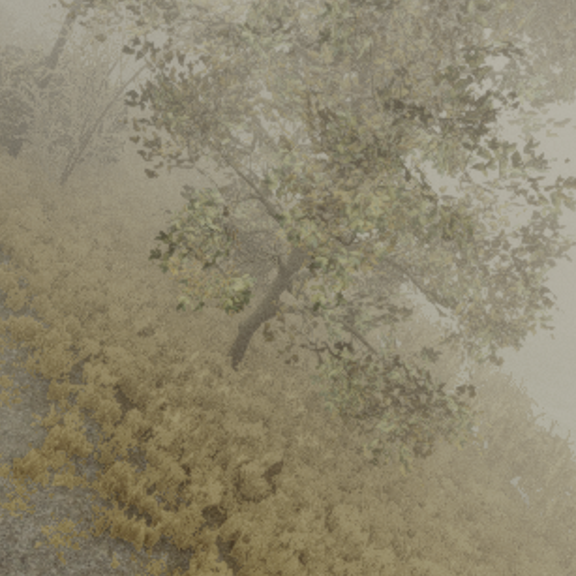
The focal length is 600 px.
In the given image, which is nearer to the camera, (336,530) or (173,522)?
(173,522)

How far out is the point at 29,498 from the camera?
872 cm

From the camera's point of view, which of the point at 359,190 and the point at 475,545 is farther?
the point at 475,545

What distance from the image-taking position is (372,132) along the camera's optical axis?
8.05 m

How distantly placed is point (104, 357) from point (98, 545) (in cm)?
493

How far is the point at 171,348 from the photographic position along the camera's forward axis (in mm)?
13496

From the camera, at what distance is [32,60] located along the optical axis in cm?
2131

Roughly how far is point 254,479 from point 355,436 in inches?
147

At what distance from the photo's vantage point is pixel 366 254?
8.54m

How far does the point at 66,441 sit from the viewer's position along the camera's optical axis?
32.2 feet

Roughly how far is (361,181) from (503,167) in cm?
211

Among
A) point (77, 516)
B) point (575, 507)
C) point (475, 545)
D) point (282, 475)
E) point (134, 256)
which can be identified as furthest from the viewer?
point (134, 256)

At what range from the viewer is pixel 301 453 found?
1248 centimetres

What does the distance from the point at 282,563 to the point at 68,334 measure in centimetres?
632

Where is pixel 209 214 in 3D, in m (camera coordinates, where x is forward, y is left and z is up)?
(9.87, 1.23, 1.19)

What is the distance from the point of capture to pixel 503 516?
1338 cm

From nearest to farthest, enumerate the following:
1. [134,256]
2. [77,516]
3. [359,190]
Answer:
[359,190], [77,516], [134,256]

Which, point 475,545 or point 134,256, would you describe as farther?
point 134,256

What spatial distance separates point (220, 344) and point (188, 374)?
1.85 metres

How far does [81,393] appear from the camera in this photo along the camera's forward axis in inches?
424

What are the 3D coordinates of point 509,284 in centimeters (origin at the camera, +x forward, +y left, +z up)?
(1202, -461, 8)

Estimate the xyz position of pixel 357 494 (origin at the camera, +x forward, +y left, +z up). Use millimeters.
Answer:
(12106, -1449, -4150)
